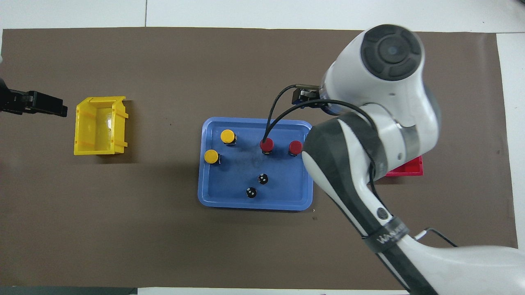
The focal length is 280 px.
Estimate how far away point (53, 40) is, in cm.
90.8
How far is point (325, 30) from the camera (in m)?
0.898
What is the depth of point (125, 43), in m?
0.889
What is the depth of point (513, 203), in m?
0.841
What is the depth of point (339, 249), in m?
0.817
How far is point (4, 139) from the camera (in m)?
0.869
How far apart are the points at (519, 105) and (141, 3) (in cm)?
123.7
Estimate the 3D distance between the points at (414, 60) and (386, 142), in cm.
10.0
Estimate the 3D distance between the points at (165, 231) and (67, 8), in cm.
78.9
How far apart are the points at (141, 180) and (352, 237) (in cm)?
65.1
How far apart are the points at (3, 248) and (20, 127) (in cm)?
36.1
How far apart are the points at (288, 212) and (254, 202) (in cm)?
10.8
